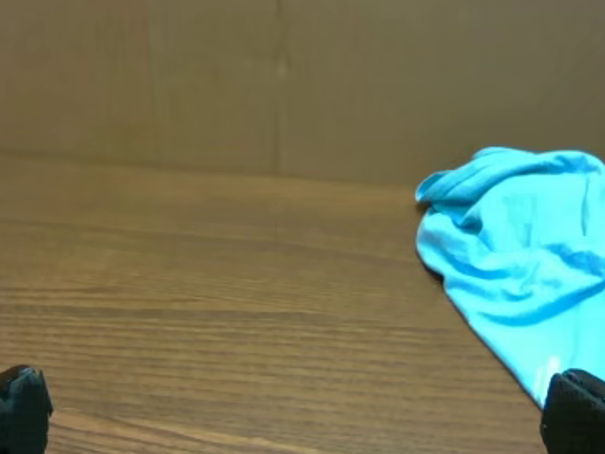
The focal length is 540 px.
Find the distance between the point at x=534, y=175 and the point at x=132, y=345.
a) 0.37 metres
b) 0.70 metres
a
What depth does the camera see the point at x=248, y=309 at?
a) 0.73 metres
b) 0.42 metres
b
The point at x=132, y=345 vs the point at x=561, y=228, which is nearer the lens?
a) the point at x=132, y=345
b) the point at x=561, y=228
a
